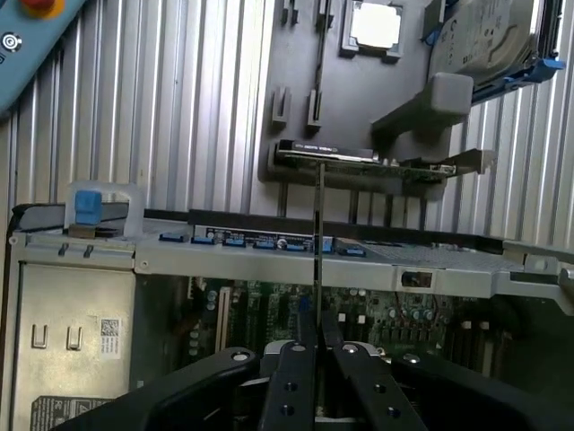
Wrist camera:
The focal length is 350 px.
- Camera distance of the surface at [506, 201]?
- That's 0.407 metres.
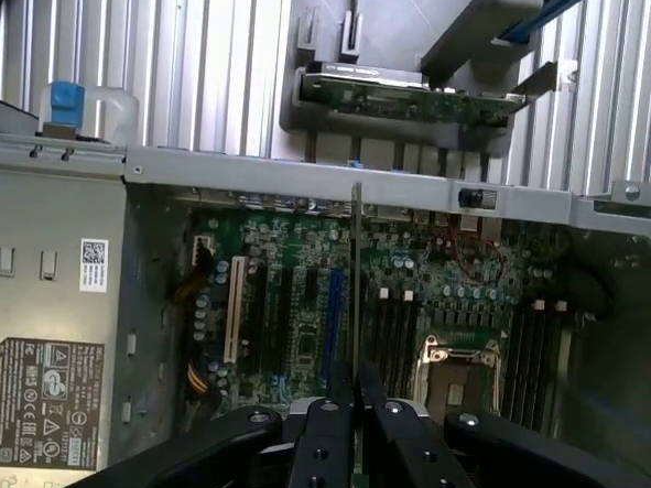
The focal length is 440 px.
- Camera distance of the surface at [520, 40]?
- That's 0.351 metres.
